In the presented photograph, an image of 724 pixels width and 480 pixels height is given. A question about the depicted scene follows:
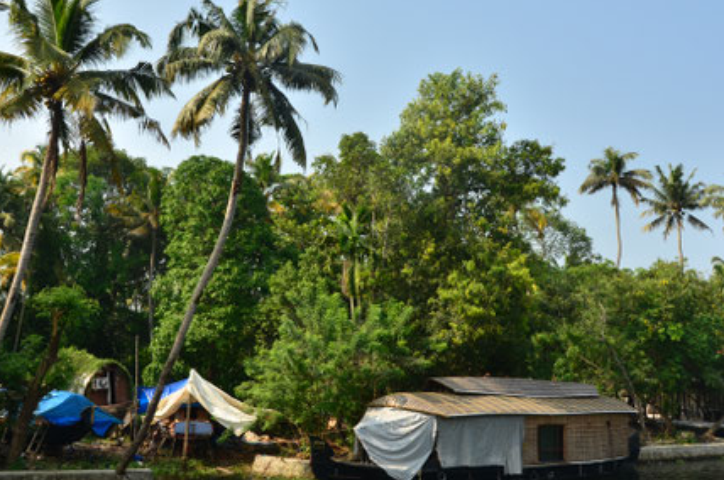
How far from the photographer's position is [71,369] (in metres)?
22.9

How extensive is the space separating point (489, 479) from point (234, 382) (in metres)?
13.5

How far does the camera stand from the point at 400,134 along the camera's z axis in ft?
117

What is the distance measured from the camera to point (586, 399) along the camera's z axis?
2857cm

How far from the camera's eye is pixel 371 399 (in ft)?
82.0

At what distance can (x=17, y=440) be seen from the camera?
68.7 ft

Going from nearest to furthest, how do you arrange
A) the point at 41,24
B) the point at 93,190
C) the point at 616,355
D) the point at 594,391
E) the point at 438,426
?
the point at 41,24 < the point at 438,426 < the point at 594,391 < the point at 616,355 < the point at 93,190

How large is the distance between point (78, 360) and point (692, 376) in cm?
3048

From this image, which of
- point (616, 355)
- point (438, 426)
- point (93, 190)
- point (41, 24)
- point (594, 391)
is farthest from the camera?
point (93, 190)

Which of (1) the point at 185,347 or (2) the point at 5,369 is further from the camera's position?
(1) the point at 185,347

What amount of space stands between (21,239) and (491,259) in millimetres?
25216

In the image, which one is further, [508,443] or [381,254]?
[381,254]

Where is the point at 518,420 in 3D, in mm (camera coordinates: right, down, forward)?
(5011, 5793, 24802)

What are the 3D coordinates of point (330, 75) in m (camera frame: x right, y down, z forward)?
(-0.98, -5.11, 23.53)

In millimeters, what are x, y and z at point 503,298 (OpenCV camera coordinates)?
(5239, 2173, 28698)

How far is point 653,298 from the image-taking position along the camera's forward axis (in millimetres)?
36901

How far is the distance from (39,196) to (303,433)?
11.9 meters

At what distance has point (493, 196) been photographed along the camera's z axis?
1372 inches

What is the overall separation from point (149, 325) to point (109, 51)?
24096 mm

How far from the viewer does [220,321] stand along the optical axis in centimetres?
3176

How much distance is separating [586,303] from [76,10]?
26.8 metres

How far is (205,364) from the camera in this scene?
107ft

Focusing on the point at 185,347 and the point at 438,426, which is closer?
the point at 438,426
